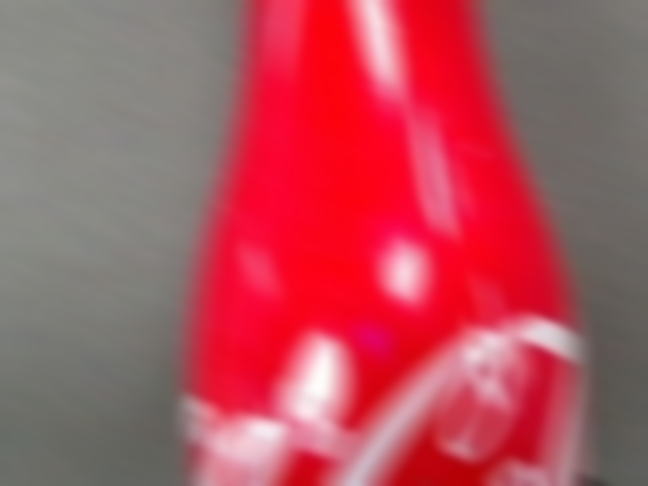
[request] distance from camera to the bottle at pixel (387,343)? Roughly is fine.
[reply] 0.10 metres
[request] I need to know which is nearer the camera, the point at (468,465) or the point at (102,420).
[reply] the point at (468,465)
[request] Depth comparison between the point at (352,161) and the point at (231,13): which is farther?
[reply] the point at (231,13)
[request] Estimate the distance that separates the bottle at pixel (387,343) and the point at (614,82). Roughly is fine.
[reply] 0.07 metres
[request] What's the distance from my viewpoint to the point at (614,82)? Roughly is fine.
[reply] 0.14 metres
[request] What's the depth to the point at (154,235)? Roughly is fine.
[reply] 0.16 metres
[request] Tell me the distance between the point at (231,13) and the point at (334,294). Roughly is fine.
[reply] 0.06 metres
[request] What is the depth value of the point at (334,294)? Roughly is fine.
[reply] 0.10 metres
